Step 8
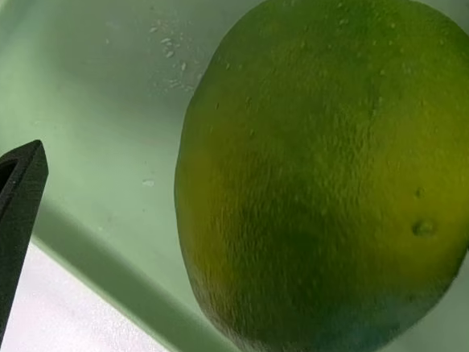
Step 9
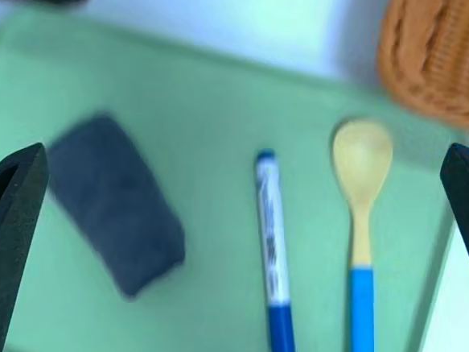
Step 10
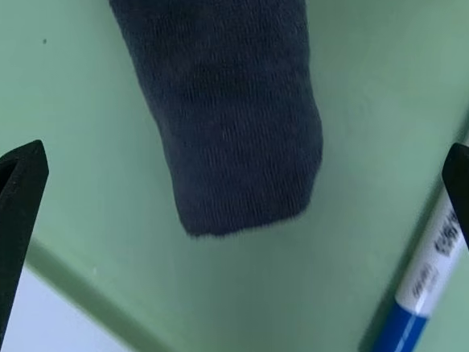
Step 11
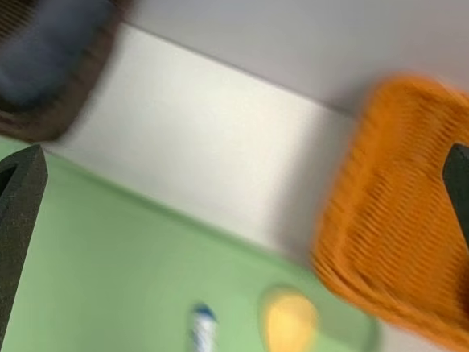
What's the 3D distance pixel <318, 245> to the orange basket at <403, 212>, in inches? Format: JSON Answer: {"answer_in": 5.6}
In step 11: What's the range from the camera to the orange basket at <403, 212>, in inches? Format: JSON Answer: {"answer_in": 18.7}
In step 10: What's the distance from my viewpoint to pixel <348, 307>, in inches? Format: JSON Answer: {"answer_in": 9.4}
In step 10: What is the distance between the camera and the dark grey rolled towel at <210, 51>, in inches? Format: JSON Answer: {"answer_in": 6.8}
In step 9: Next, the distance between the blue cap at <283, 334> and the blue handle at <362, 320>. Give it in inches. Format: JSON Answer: {"answer_in": 2.1}
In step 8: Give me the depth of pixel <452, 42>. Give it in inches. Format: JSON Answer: {"answer_in": 3.2}
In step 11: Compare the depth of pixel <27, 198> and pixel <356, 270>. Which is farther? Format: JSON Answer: {"answer": "pixel <356, 270>"}
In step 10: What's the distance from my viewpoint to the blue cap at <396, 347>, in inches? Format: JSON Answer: {"answer_in": 8.9}
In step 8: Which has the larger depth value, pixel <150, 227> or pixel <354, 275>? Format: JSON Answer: {"answer": "pixel <150, 227>"}
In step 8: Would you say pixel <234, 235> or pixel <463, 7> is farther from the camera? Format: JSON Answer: {"answer": "pixel <463, 7>"}
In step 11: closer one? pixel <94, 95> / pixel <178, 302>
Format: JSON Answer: {"answer": "pixel <178, 302>"}
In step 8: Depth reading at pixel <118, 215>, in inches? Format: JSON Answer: {"answer_in": 6.3}
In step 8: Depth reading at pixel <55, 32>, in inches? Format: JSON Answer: {"answer_in": 5.6}
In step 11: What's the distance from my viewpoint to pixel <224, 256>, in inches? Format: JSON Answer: {"answer_in": 17.3}
